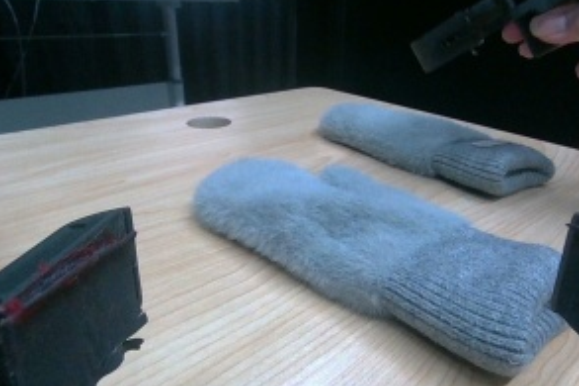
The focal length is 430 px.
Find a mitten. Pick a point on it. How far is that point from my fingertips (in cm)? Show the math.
Where the fingertips would meet: pixel (343, 240), depth ≈ 11.4 cm
Mitten: pixel (388, 254), depth ≈ 20.8 cm
Ahead = object depth - fingertip depth = 20.8 - 11.4 = 9.4 cm
Right of the fingertips ≈ 3.0 cm
Down from the fingertips ≈ 1.3 cm
Distance = √(ahead² + right² + down²) = √(9.4² + 3.0² + 1.3²) = 10.0 cm
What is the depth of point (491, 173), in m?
0.310
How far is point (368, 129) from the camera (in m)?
0.394
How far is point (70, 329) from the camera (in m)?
0.068
